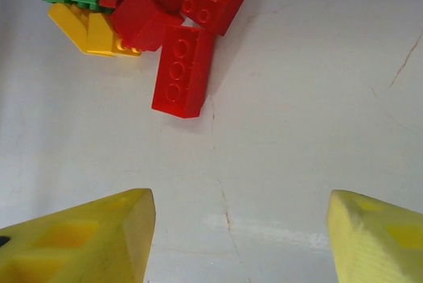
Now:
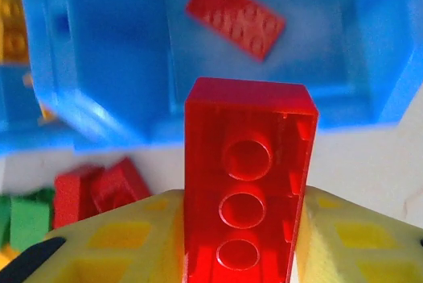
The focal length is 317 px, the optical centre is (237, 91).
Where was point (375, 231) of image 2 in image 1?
on the gripper
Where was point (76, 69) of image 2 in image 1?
out of view
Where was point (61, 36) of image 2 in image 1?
out of view
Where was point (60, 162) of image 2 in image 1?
out of view
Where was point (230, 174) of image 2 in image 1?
moved
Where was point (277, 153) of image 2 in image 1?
moved
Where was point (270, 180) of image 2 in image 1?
moved
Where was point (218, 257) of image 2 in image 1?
moved
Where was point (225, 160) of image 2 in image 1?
moved
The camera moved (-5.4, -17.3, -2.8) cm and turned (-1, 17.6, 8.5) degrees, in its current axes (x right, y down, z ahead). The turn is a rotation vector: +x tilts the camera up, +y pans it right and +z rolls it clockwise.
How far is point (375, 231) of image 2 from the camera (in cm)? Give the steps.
In image 1: it moves with the camera, so can't triangulate
Depth ≈ 7.0 cm
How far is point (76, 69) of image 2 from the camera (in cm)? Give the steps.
In image 1: out of view, so can't triangulate
Depth ≈ 13.1 cm
